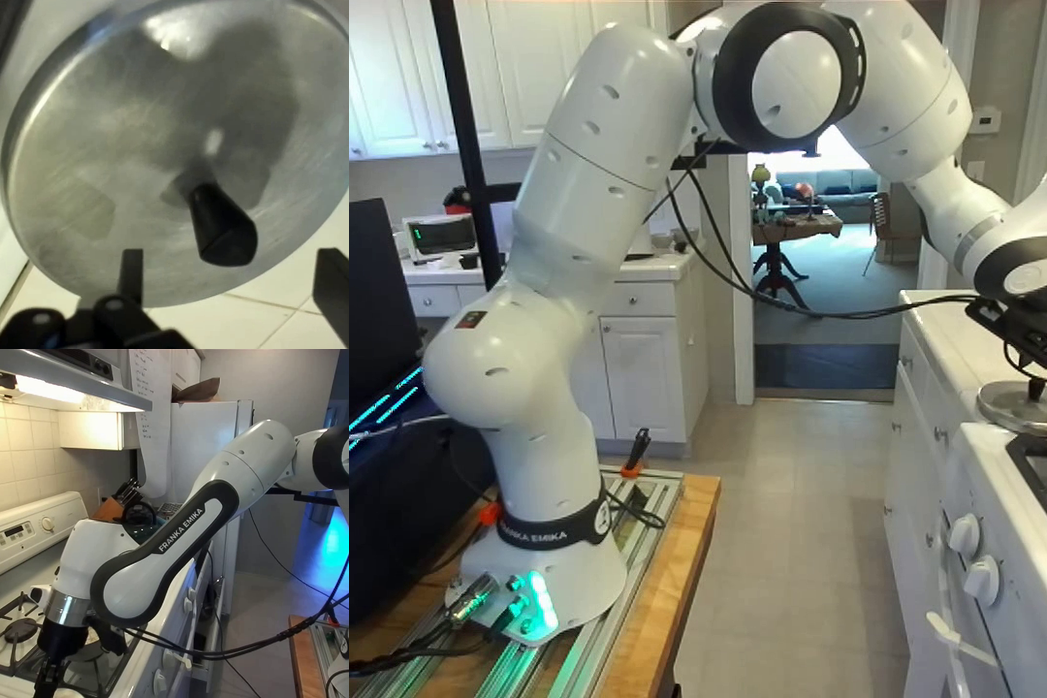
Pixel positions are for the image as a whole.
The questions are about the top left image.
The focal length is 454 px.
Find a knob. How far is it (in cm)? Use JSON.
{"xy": [222, 229], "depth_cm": 16.5}
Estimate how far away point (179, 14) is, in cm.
14.1
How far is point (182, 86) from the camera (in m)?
0.16
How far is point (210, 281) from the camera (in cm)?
23.8
